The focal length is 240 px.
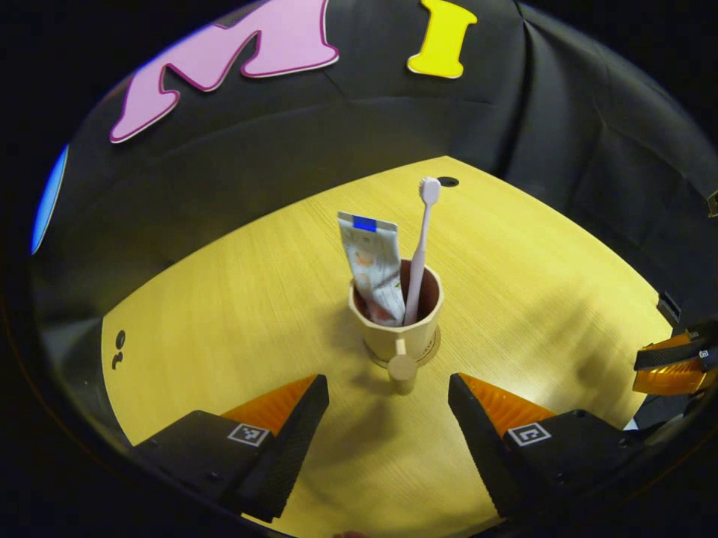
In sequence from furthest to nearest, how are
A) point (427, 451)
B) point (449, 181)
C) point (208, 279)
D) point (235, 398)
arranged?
point (449, 181) > point (208, 279) > point (235, 398) > point (427, 451)

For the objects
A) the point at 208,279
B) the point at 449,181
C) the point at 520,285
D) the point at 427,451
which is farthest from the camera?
the point at 449,181

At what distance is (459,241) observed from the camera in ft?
1.155

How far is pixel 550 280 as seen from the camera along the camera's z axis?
0.911 ft

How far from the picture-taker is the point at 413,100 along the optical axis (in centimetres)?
35.3

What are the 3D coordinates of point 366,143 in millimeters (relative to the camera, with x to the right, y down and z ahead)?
(8, -282, 416)

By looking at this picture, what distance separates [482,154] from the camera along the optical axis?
56.5cm

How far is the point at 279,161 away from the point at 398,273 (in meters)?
0.331

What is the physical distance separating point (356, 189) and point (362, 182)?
0.106 feet

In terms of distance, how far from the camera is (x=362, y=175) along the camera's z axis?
49.9cm

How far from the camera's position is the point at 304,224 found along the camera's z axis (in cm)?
43.0

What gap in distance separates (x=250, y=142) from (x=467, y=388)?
42.9 centimetres

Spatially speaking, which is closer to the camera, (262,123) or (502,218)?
(262,123)

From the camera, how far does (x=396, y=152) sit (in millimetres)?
466

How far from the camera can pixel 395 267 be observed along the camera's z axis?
0.174 metres

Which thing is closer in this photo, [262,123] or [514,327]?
[514,327]

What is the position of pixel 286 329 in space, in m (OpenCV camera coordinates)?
(-0.093, 0.085, 0.285)

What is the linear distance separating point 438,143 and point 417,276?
1.583ft

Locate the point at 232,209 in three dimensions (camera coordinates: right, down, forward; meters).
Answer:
(-0.239, -0.126, 0.395)

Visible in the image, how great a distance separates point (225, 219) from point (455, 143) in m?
0.568

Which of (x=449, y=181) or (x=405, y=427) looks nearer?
(x=405, y=427)

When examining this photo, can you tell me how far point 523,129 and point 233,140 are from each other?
771 mm

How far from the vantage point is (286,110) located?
0.926 ft
